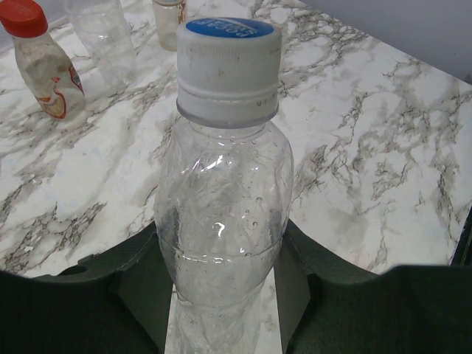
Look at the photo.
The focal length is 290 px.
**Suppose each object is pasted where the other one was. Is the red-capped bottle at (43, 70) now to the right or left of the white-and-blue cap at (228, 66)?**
right

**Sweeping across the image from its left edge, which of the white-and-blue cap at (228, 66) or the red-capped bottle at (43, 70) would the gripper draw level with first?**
the red-capped bottle

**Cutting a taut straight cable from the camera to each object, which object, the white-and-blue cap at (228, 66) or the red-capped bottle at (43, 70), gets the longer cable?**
the red-capped bottle

